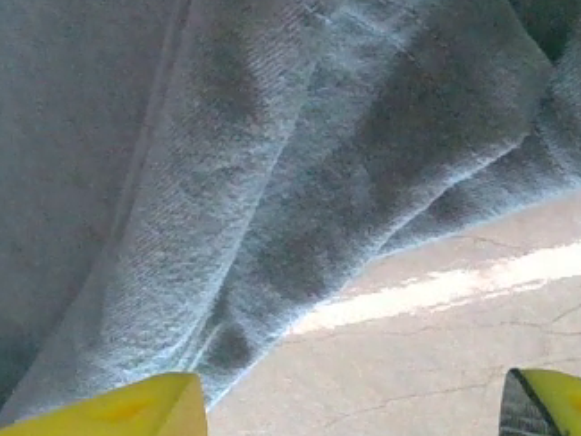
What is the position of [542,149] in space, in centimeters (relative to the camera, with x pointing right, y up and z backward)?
(4.9, 1.3, -13.4)

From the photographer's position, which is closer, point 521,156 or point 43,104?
point 521,156

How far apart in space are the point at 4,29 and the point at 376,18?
0.326ft

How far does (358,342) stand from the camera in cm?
18.4

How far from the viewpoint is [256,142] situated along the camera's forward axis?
0.14 m

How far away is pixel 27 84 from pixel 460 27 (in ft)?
0.37

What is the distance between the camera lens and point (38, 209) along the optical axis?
20.2 centimetres

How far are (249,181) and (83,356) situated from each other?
0.234 feet

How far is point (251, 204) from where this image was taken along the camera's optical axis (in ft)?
0.48

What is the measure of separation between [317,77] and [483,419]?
3.90 inches

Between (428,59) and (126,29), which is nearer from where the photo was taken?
(428,59)

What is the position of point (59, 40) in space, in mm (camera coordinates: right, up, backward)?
(-56, 44, -173)

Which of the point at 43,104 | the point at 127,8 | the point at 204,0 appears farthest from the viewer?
the point at 43,104

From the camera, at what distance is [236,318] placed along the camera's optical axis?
0.18 m

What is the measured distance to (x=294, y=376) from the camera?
198mm

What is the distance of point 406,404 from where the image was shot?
0.618ft

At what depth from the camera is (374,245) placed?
157 millimetres

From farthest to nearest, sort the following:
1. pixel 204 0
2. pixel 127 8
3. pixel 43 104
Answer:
pixel 43 104 → pixel 127 8 → pixel 204 0

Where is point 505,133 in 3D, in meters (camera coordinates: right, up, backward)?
(0.041, 0.016, -0.129)

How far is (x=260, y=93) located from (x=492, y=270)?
0.07m

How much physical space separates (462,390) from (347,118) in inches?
3.10

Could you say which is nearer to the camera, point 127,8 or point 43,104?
point 127,8

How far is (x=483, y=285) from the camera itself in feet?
0.54
